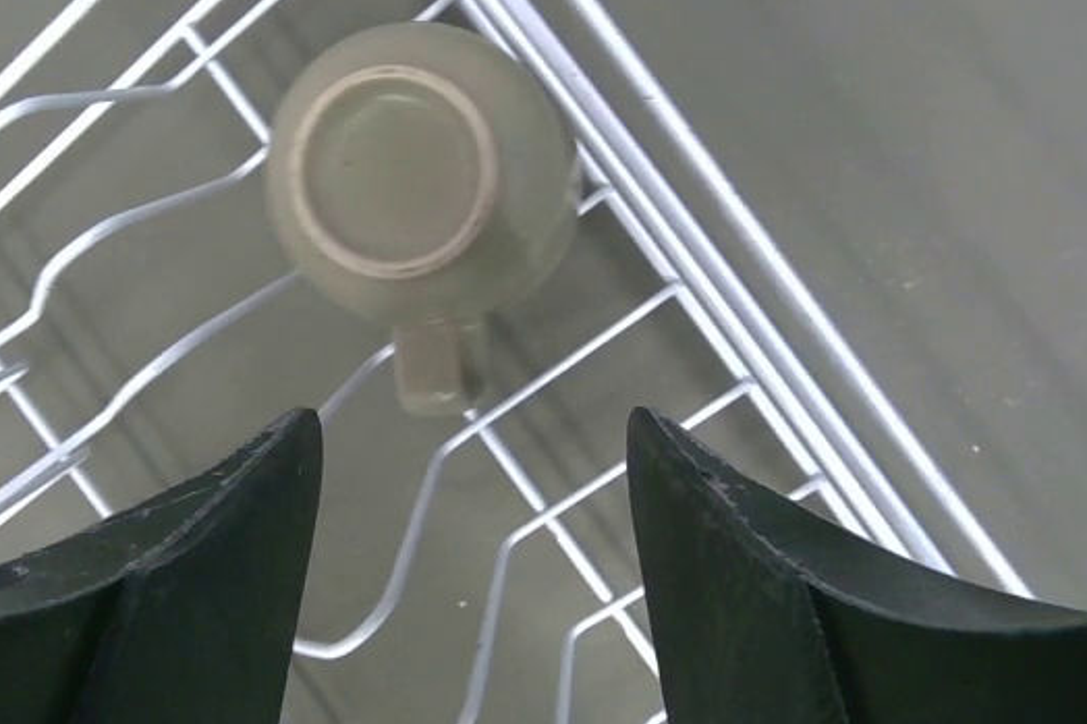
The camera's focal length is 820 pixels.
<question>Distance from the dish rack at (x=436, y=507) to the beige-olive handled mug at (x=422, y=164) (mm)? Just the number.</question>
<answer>124</answer>
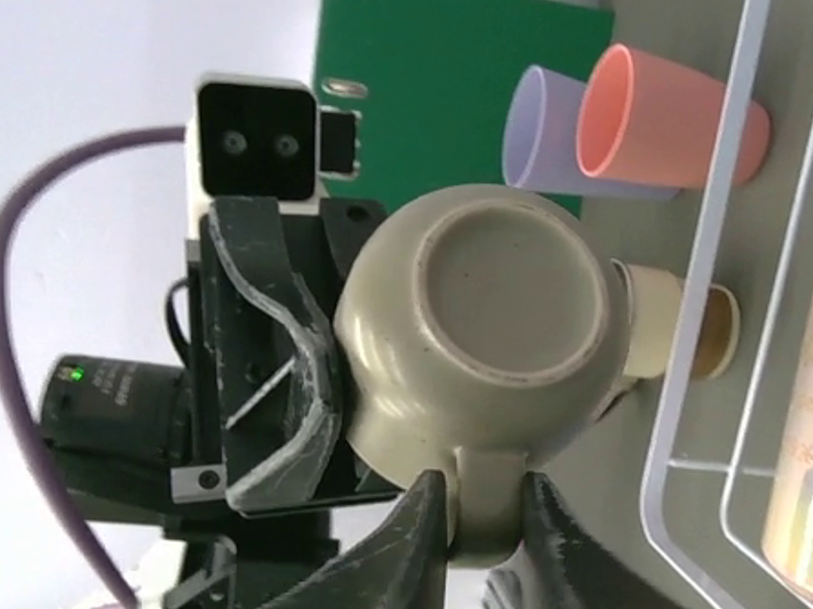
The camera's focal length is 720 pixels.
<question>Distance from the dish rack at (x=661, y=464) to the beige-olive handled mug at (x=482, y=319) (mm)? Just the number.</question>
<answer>203</answer>
